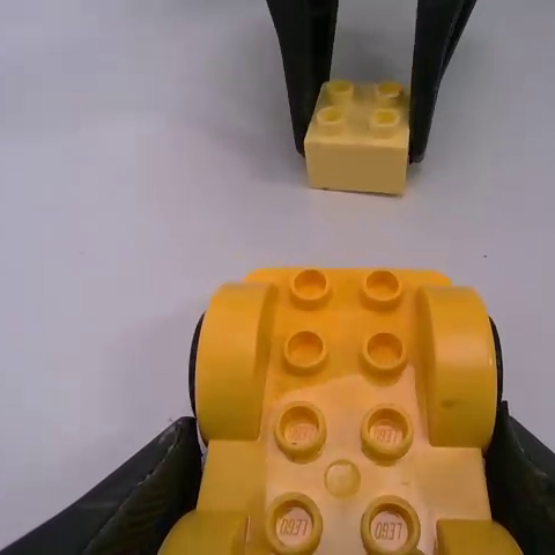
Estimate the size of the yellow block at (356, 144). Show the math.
Actual size ≈ 3.6 cm
Edge pixels: (354, 191), (359, 85)
Size in the image = √((359 − 354)² + (191 − 85)²) = 106 px
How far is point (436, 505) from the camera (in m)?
0.075
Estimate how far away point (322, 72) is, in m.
0.156
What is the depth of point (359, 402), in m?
0.083
